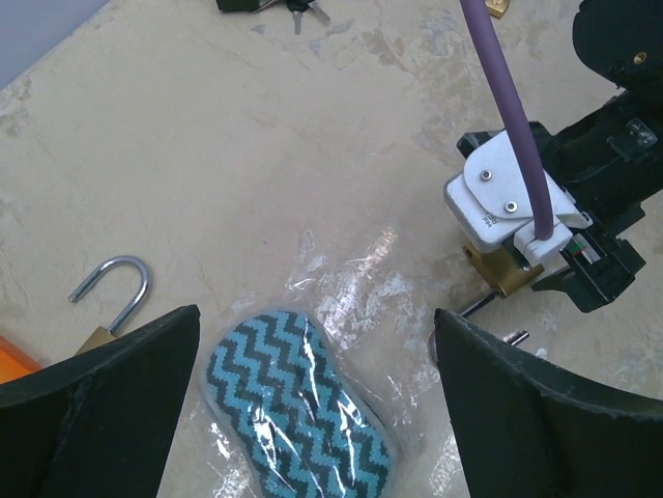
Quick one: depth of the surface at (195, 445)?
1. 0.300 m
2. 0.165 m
1. 0.300 m
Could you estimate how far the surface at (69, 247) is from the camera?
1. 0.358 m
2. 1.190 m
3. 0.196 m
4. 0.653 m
1. 0.358 m
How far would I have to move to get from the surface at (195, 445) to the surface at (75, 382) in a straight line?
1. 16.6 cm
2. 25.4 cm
2. 25.4 cm
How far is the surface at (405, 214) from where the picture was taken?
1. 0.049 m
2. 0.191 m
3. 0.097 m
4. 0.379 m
4. 0.379 m
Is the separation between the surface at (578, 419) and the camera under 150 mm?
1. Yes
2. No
1. Yes
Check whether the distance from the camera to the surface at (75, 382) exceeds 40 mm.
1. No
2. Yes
2. Yes
